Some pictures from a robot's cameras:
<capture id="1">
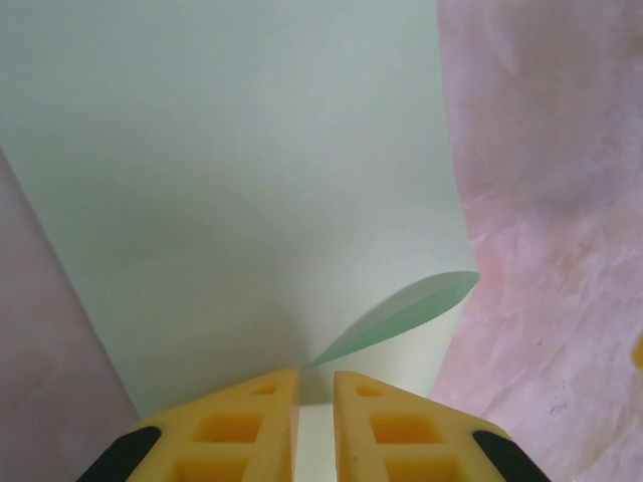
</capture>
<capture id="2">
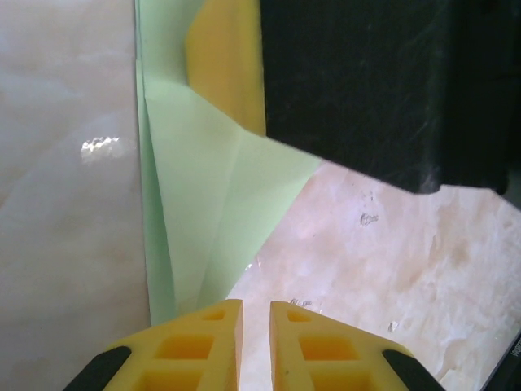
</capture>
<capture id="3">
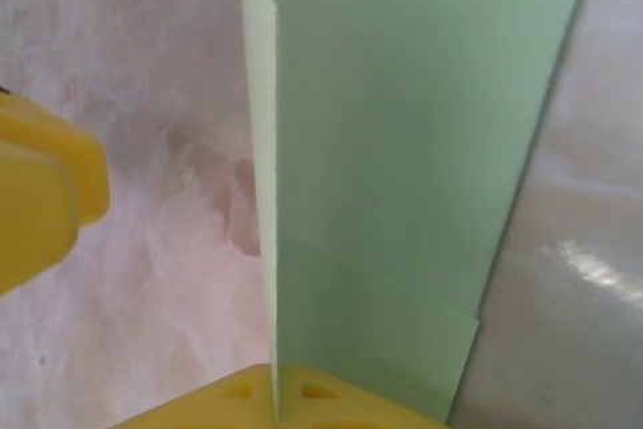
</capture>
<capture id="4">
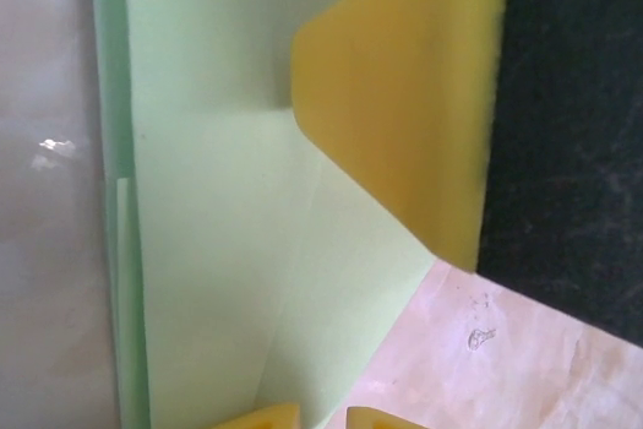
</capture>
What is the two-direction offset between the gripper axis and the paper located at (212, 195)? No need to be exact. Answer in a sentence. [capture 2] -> The move is 15 millimeters to the left and 28 millimeters up.
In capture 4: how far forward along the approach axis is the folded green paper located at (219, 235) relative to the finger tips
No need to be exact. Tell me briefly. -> 6 millimeters in the pointing direction.
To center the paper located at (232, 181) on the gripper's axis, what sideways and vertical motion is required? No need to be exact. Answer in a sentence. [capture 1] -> Shift 17 millimeters to the left and 48 millimeters up.
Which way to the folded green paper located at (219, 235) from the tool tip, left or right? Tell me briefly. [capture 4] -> Left for the folded green paper located at (219, 235).
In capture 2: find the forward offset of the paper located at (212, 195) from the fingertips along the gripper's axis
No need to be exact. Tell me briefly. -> The paper located at (212, 195): 23 millimeters.
